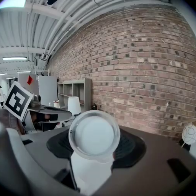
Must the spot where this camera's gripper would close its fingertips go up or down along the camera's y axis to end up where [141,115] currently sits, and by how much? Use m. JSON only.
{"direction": "down", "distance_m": 0.111}

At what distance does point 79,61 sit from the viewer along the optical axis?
0.837m

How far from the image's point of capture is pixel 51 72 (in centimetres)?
192.3

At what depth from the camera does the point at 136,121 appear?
506mm

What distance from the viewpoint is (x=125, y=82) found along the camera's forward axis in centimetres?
52.6

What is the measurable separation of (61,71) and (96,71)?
47.01 inches

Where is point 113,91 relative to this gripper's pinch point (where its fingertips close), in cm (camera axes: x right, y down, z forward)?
(17.5, -12.0, 50.5)

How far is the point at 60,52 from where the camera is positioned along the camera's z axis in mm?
1241

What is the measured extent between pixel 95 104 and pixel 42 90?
1.396 meters

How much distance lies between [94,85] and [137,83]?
0.502 metres

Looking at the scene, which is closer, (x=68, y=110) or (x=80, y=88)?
(x=68, y=110)

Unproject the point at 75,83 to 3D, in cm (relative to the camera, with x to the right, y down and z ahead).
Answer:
(-31.2, -20.3, 74.8)

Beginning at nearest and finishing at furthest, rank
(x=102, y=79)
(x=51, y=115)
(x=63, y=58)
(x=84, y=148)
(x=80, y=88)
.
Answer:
(x=84, y=148) < (x=51, y=115) < (x=102, y=79) < (x=80, y=88) < (x=63, y=58)

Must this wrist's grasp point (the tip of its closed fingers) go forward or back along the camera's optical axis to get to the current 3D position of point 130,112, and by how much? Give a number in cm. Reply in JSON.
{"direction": "forward", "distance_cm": 43.0}

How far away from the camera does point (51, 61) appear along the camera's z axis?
6.209 ft

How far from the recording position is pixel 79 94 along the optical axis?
0.905 metres

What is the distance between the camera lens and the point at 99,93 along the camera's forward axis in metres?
0.715

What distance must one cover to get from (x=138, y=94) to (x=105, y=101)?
0.365 meters

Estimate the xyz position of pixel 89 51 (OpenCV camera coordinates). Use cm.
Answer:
(-11.7, -67.0, 69.5)

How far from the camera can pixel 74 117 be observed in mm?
649

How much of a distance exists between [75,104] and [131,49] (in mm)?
793

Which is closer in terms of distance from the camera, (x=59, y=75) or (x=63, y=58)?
(x=63, y=58)

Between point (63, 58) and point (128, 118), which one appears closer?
point (128, 118)

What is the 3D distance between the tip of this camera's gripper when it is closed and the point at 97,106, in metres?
0.655

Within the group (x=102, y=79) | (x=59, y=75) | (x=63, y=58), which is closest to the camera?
(x=102, y=79)

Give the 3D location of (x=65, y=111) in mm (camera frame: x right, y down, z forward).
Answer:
(-103, 44, 165)

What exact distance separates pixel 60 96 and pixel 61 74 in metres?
0.617
